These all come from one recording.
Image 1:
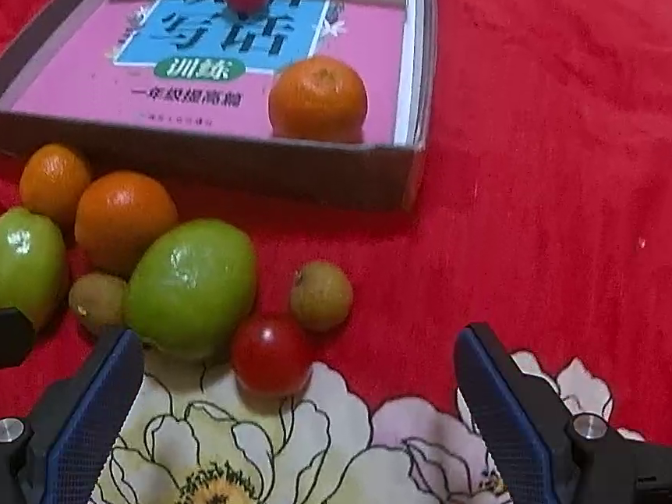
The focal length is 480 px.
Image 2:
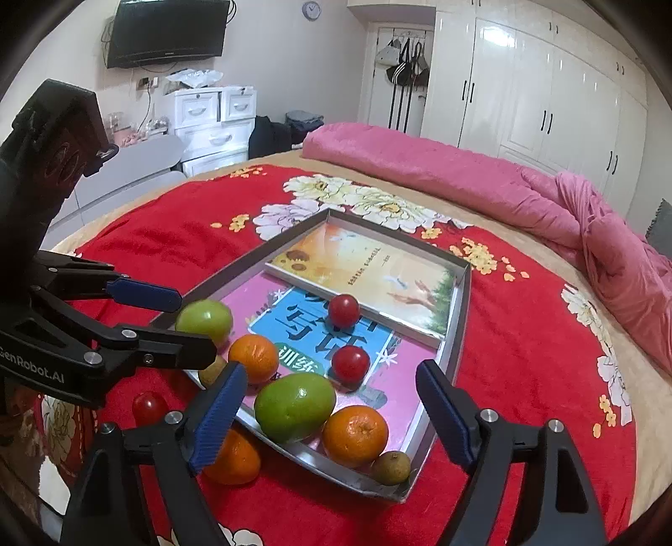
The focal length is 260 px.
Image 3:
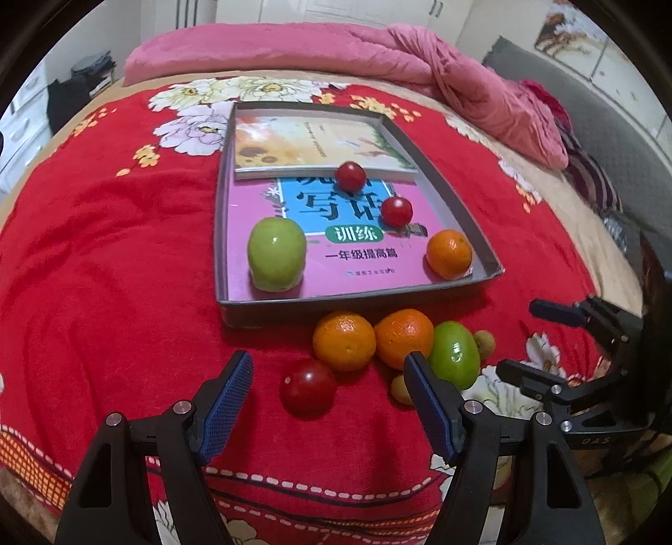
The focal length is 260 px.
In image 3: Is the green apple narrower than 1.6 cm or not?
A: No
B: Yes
A: No
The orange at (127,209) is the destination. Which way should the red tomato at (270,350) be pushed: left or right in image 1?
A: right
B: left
B: left
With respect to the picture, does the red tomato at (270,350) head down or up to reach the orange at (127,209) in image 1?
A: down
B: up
B: up
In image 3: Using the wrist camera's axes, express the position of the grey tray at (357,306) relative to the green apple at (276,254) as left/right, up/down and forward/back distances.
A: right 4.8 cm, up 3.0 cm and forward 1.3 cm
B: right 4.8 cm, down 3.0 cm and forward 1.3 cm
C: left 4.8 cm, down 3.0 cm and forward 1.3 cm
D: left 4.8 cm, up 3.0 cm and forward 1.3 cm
B: right 4.8 cm, down 3.0 cm and forward 1.3 cm
